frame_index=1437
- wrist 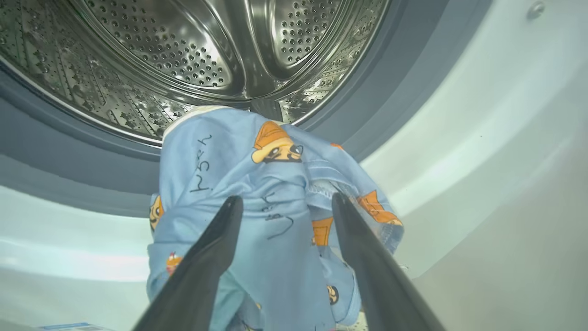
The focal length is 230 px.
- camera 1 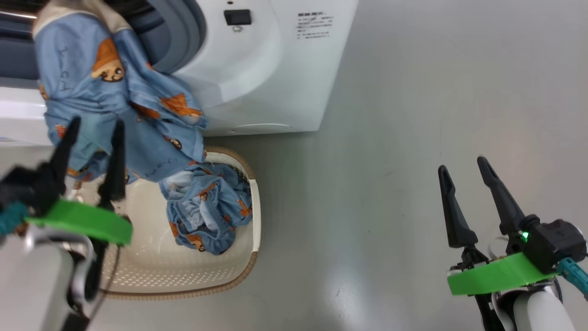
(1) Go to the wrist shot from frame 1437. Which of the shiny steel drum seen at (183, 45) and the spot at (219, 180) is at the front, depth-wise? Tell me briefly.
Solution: It looks like the spot at (219, 180) is nearer.
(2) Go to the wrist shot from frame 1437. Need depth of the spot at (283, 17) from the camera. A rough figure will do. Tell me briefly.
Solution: 42 centimetres from the camera.
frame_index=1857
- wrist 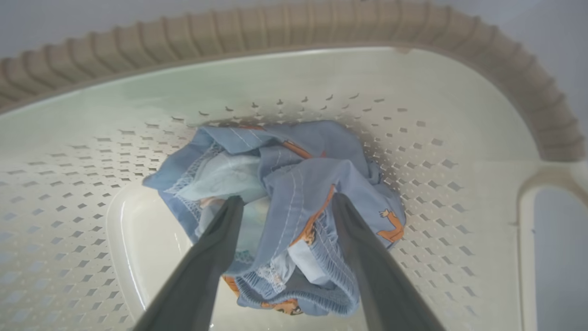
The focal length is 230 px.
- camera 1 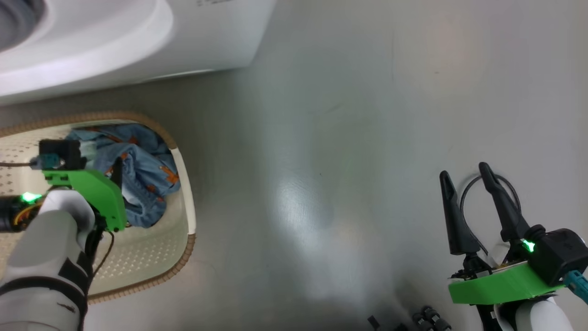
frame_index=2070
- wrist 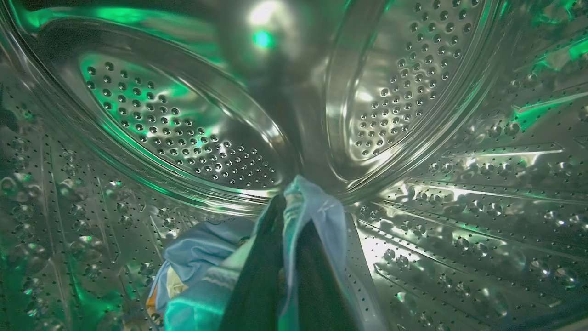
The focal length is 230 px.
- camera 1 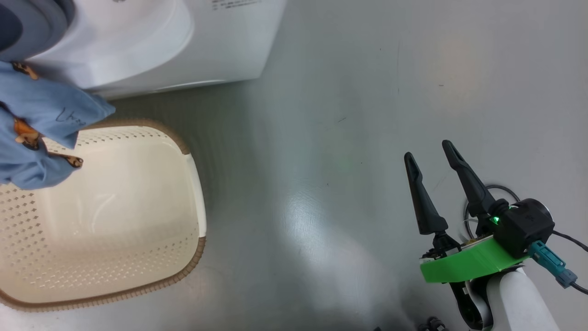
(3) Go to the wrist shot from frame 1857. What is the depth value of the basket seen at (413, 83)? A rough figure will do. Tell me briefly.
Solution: 8 centimetres or so.
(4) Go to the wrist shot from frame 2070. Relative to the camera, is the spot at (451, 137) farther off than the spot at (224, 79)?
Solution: yes
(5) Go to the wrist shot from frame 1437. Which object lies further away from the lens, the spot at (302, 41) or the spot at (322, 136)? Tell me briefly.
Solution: It would be the spot at (302, 41).
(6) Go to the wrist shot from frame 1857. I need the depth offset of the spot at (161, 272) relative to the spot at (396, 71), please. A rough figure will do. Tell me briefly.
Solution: Roughly 13 centimetres farther from the camera.
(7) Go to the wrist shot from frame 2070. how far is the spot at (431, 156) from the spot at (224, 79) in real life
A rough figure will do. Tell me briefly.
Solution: Around 28 centimetres.
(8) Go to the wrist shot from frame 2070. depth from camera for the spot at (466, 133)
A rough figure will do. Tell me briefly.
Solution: About 27 centimetres from the camera.
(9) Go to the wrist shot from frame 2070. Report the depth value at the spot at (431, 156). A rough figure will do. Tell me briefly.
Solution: Looks like 30 centimetres.
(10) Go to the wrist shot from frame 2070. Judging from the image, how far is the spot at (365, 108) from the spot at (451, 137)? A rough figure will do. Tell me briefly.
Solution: Just about 12 centimetres.
